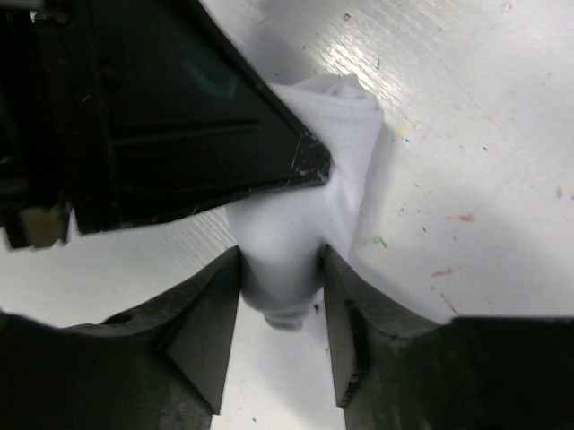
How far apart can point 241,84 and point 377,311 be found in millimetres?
75

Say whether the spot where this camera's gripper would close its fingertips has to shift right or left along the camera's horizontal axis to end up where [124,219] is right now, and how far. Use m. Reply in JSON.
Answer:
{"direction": "left", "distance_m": 0.040}

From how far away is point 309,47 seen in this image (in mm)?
162

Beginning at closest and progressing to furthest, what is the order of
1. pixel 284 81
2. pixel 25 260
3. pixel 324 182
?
1. pixel 324 182
2. pixel 284 81
3. pixel 25 260

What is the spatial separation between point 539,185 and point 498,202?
0.016 metres

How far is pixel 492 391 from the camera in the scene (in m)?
0.030

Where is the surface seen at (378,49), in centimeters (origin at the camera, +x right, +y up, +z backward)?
(3.7, 7.2, -15.4)

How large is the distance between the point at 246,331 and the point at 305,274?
70 millimetres

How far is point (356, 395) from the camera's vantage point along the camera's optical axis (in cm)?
7.4

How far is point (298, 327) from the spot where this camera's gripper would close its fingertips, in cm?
4.2

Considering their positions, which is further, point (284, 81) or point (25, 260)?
point (25, 260)

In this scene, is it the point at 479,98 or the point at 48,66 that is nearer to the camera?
the point at 48,66

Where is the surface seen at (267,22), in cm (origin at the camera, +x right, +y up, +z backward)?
(-1.3, 9.1, -16.6)

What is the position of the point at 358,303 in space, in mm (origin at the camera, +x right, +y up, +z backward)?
(16, -22, -87)

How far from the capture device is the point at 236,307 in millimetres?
137

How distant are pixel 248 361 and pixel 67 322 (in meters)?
0.129

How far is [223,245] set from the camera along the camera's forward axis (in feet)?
0.620

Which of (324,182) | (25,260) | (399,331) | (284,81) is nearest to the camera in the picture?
(399,331)

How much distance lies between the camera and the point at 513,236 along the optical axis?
0.149 meters

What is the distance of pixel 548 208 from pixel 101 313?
0.248m

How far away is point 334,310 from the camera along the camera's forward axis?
0.347ft

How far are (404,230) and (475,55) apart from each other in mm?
79

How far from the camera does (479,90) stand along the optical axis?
0.477 ft

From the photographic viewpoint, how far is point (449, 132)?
5.93 inches

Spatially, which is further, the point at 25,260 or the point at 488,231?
the point at 25,260

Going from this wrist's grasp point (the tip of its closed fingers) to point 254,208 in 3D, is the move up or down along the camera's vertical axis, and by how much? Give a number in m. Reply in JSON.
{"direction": "up", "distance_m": 0.020}

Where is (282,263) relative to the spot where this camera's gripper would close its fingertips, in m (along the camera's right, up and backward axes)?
(0.000, -0.002, 0.010)
